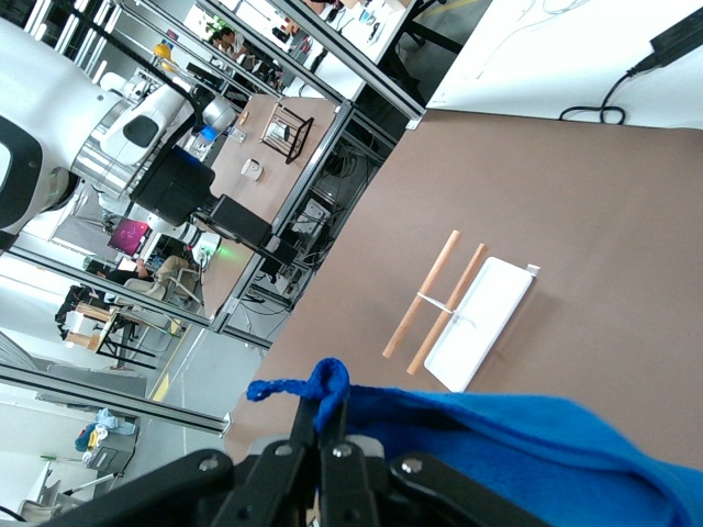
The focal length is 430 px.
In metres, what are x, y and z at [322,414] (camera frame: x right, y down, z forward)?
(-0.011, 0.049, 0.140)

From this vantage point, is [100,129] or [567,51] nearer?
[100,129]

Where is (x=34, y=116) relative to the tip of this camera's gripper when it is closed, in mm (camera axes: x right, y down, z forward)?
(-279, -194, 218)

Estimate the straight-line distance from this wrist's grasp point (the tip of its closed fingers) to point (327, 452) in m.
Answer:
0.048

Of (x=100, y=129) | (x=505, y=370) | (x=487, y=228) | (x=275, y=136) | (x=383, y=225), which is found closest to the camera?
(x=100, y=129)

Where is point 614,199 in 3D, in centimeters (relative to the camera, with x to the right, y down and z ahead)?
(39.9, -10.1, 64.6)

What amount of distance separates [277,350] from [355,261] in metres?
0.394

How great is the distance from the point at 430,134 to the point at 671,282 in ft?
2.439

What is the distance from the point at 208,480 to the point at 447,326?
0.719 m

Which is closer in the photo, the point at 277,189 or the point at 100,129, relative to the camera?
the point at 100,129

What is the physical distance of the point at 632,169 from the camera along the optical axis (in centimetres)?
64.3

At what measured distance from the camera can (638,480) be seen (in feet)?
0.480

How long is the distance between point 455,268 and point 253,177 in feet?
5.998

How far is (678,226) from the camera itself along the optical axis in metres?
0.558

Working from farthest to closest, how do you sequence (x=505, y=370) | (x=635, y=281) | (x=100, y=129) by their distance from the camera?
1. (x=505, y=370)
2. (x=635, y=281)
3. (x=100, y=129)

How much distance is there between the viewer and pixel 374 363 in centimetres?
93.0

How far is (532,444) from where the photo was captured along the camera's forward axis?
15.2 centimetres

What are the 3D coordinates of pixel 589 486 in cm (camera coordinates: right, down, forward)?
(8.1, 7.6, 14.5)

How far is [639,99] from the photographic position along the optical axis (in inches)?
26.77

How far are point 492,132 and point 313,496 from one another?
3.113 ft

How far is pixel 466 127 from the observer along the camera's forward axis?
40.42 inches

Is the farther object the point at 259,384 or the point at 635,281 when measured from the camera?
the point at 635,281

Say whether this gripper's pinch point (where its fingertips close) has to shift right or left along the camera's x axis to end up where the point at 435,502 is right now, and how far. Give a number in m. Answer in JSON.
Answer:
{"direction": "right", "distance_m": 0.029}

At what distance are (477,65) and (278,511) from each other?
47.84 inches

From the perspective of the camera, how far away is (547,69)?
883 mm

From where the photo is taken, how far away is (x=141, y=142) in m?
0.399

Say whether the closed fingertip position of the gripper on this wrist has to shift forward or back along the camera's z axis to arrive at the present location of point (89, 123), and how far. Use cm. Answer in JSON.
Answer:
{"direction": "forward", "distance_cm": 23.1}
